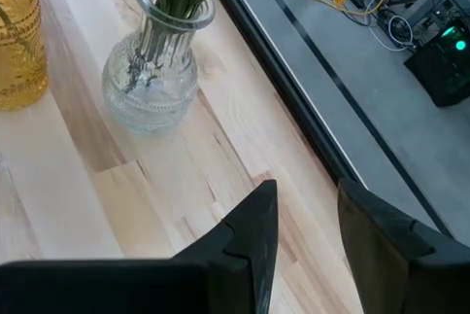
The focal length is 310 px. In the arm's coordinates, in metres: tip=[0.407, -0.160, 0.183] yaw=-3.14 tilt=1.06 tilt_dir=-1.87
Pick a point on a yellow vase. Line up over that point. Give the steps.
Yellow vase: pixel (5, 60)
Going straight down, the gripper lands at: (181, 289)
Error right in the picture ≈ -0.150 m
Error up in the picture ≈ 0.109 m
Picture right, in the arm's axes = (cos(yaw), sin(yaw)) = (cos(-3.14), sin(-3.14)) = (-1.000, -0.002)
Picture up, in the arm's axes = (-sin(yaw), cos(yaw)) = (0.002, -1.000)
Move = error right × picture right + error up × picture up = -0.150 × (-1.000, -0.002) + 0.109 × (0.002, -1.000) = (0.150, -0.109) m
Target = tip + move = (0.407, -0.160) + (0.150, -0.109) = (0.557, -0.269) m
Length of the move = √(0.150² + (-0.109)²) = 0.185 m
Lined up before the move (within 0.02 m)? 0.185 ≥ 0.02, so no
